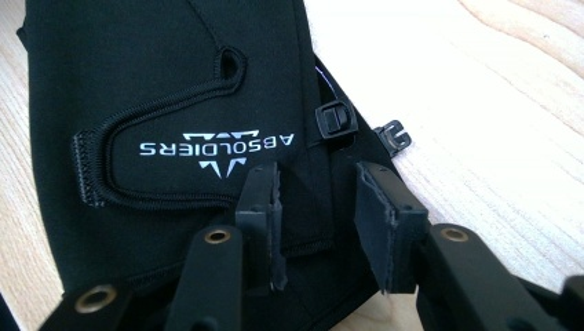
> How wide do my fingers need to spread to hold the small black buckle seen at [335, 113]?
1.2 cm, roughly.
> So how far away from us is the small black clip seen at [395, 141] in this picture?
Roughly 11.8 cm.
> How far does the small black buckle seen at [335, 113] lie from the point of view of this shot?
Maybe 9.5 cm.
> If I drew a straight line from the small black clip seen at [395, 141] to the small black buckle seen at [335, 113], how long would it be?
Around 3.6 cm, point to point.
